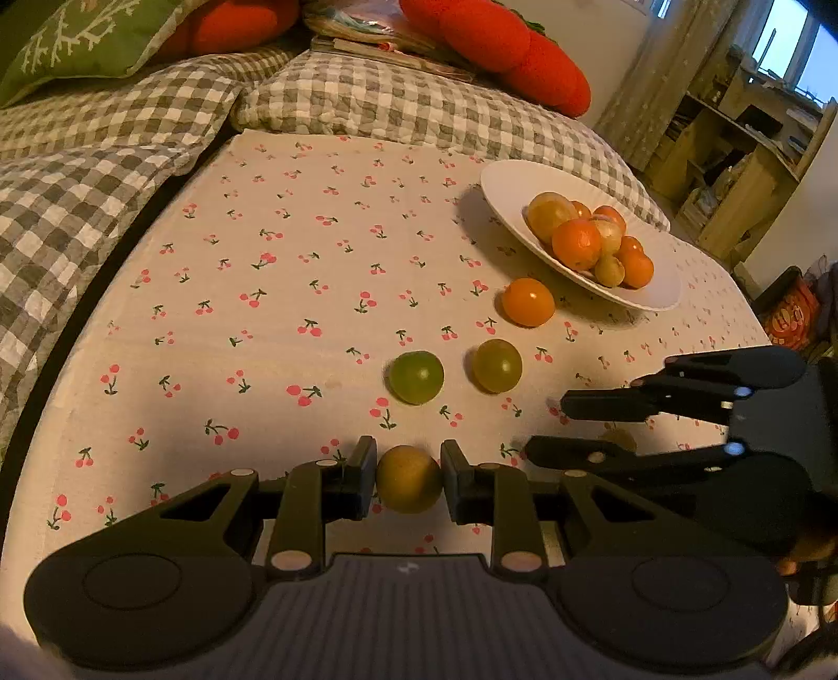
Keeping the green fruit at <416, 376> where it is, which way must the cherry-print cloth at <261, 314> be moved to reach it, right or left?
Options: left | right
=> right
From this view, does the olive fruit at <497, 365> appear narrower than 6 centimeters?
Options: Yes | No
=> Yes
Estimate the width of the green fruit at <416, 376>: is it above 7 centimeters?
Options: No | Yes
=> No
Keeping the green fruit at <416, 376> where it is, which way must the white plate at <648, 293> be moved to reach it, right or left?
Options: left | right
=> left
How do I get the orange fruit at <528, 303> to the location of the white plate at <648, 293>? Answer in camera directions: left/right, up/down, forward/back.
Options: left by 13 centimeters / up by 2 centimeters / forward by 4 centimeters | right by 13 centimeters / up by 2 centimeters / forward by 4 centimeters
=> right by 13 centimeters / up by 2 centimeters / forward by 4 centimeters
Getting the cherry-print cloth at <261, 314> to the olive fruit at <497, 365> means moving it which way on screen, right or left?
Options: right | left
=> right
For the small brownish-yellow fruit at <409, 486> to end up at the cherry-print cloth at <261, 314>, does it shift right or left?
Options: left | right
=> left
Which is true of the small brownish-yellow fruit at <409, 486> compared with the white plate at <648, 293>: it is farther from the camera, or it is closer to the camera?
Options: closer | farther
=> closer
